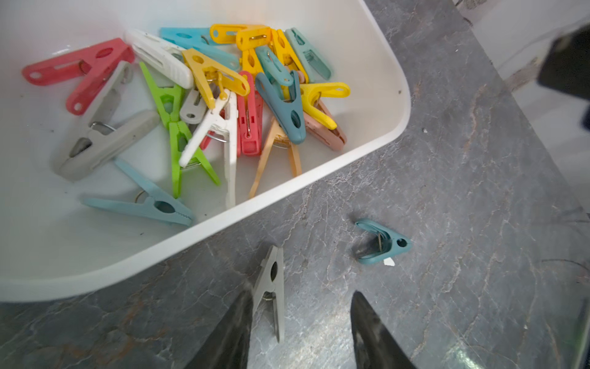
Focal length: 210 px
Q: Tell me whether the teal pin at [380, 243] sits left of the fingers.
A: no
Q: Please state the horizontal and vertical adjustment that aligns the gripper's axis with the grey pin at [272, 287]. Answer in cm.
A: left by 1.9 and down by 3.8
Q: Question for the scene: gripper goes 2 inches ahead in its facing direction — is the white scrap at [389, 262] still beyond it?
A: yes
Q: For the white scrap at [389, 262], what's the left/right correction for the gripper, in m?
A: right by 0.081
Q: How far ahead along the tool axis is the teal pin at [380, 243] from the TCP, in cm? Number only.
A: 7.4
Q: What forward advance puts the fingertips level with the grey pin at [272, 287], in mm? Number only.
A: 35
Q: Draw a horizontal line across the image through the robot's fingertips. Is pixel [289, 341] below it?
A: yes
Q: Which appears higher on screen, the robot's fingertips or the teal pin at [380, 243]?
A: the teal pin at [380, 243]
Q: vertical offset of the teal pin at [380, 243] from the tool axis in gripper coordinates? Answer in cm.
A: down by 3.6
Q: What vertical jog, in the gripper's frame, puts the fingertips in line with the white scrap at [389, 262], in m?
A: down by 0.056
